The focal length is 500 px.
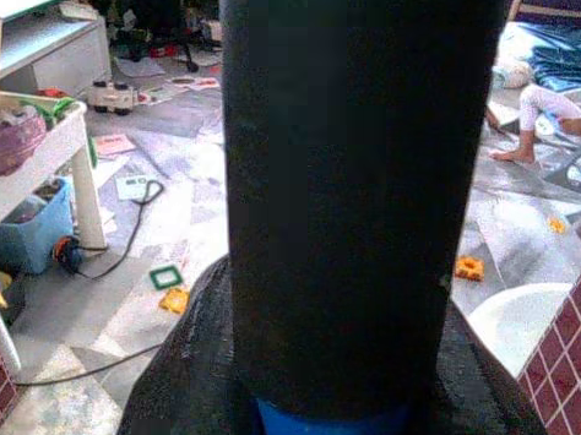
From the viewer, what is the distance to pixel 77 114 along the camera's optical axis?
3.602 ft

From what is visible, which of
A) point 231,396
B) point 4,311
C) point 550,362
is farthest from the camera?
point 4,311

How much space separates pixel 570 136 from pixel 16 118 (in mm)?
1574

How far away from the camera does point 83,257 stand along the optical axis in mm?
1268

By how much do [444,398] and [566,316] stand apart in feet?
2.25

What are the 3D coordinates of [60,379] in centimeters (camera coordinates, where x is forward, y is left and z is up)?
(98.2, 46.7, -32.9)

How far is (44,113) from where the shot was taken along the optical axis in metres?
1.10

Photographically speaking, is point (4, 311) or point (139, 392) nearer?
point (139, 392)

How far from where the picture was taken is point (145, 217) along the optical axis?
56.74 inches

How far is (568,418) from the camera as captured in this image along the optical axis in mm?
611

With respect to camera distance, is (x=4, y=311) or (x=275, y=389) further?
(x=4, y=311)

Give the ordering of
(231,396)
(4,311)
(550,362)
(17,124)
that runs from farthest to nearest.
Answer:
(4,311) > (17,124) > (550,362) > (231,396)

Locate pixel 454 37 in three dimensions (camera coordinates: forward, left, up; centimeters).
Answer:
(6.9, -2.2, 2.4)

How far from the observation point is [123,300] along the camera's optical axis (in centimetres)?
117.0

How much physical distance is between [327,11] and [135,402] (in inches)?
2.23

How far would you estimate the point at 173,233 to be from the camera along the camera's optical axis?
1391mm

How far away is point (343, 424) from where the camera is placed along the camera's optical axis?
60 millimetres

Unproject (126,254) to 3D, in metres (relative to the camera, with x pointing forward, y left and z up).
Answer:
(1.305, 0.434, -0.099)

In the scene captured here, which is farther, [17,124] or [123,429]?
[17,124]

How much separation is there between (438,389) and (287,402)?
1.9 cm

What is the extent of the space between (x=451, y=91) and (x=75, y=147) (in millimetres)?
1160

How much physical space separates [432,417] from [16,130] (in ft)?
3.18

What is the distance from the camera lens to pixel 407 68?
0.07m
